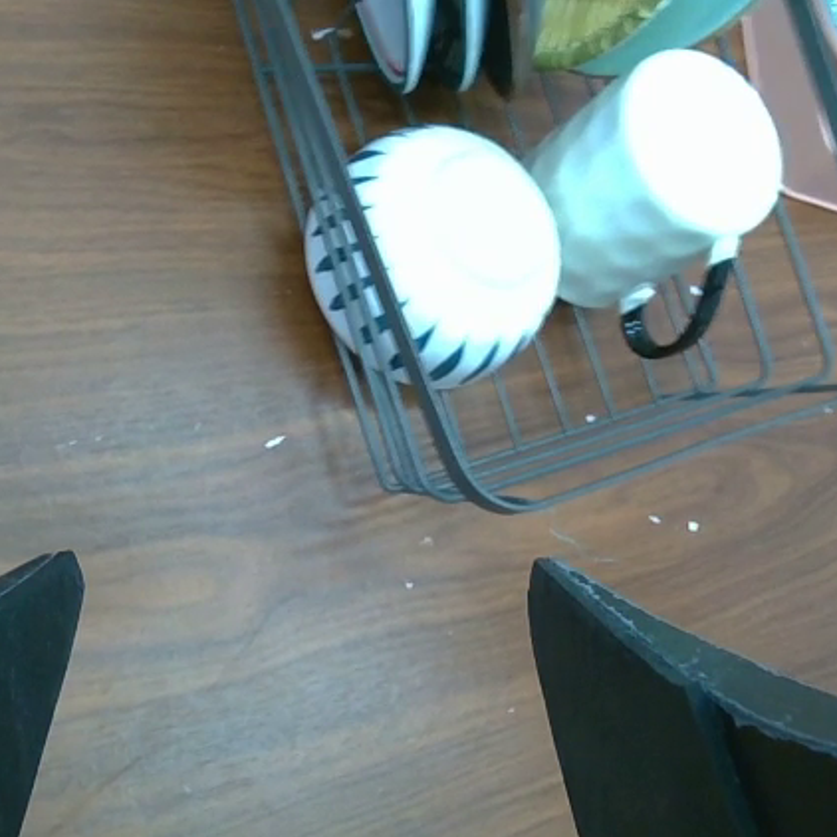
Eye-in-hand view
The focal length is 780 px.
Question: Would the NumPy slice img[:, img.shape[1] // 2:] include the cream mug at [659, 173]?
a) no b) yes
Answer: b) yes

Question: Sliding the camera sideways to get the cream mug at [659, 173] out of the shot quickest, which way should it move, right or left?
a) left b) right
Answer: a) left

